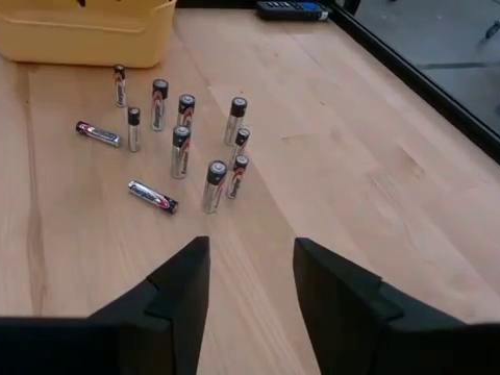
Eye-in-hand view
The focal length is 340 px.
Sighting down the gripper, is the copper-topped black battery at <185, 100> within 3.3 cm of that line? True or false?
false
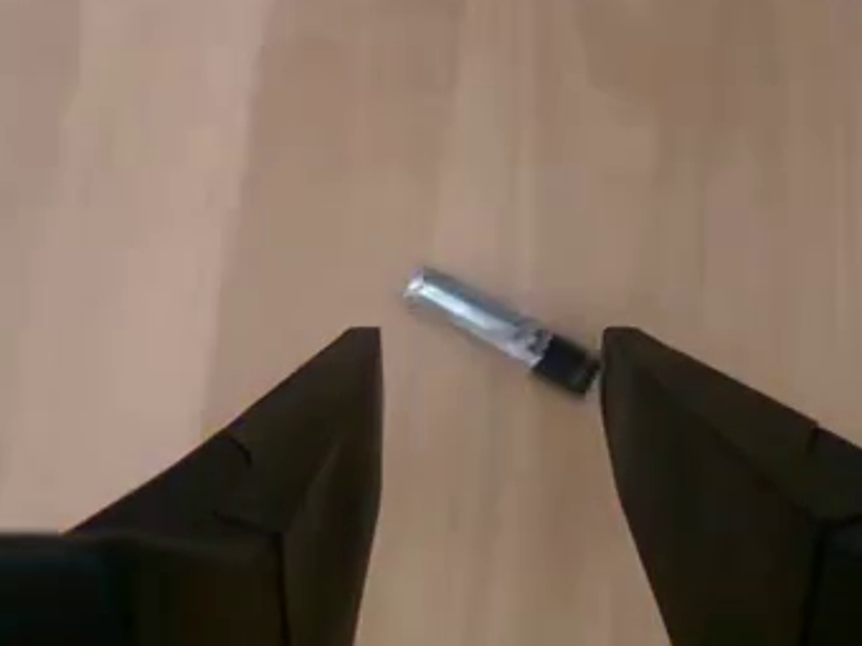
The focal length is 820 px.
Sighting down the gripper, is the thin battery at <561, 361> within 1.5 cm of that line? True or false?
false
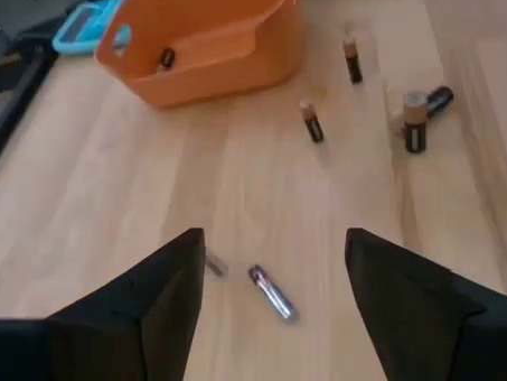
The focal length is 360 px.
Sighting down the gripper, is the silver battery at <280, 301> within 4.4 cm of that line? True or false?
false
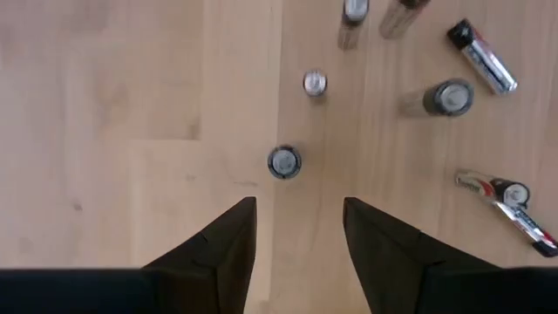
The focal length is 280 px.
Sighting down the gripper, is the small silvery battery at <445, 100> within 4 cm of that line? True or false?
false
